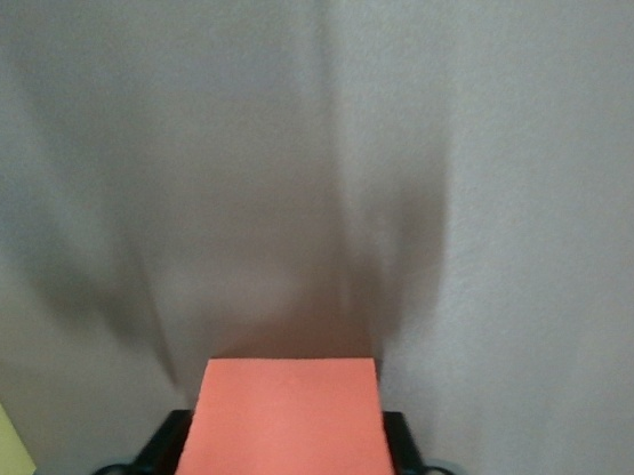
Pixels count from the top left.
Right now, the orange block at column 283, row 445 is 3.8 centimetres from the gripper tips.
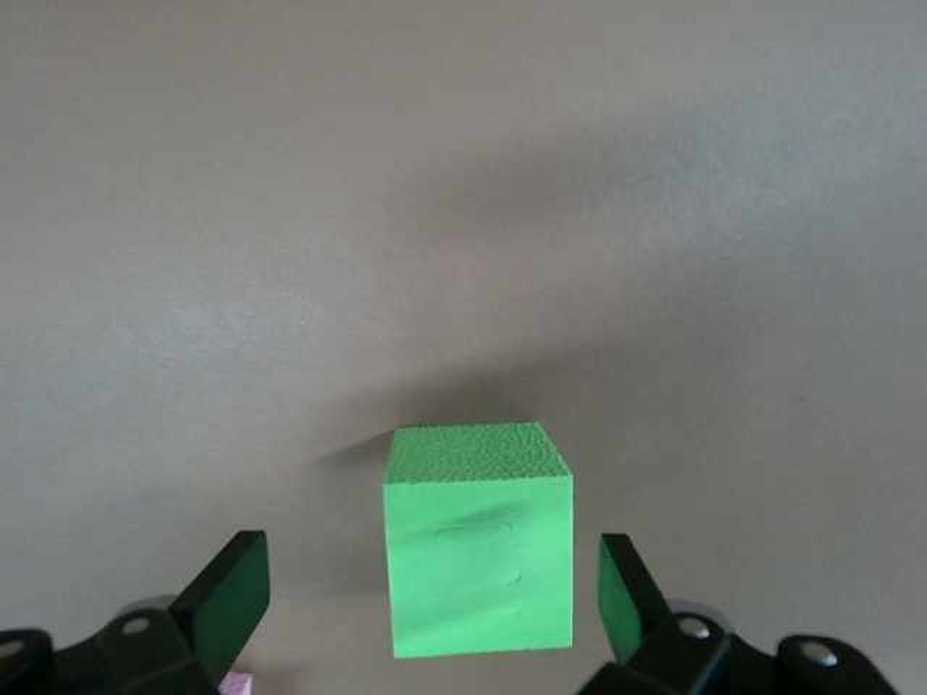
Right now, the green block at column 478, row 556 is 2.2 centimetres from the gripper tips.
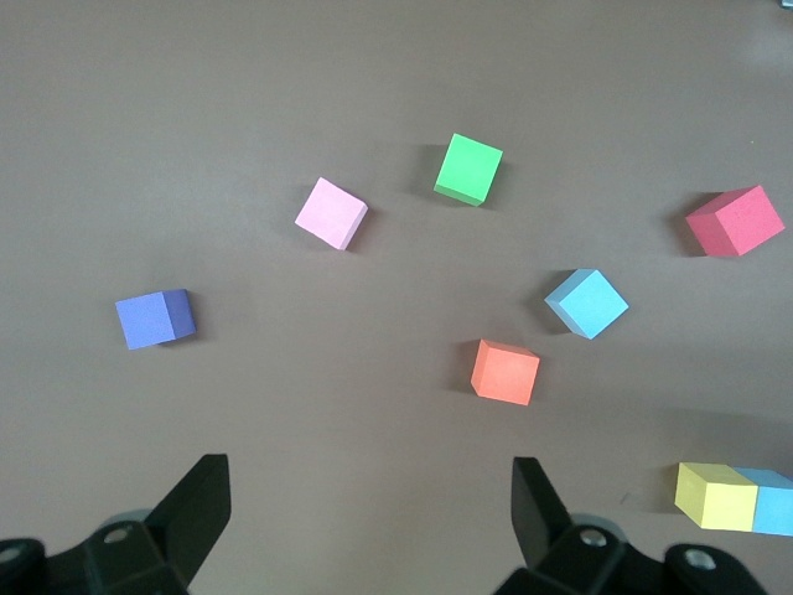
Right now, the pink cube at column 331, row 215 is 43.5 centimetres from the gripper tips.
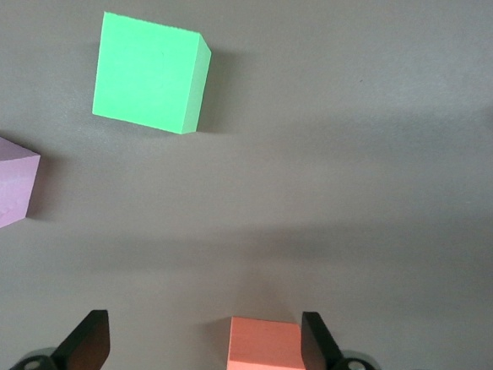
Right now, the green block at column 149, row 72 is 15.5 centimetres from the gripper tips.
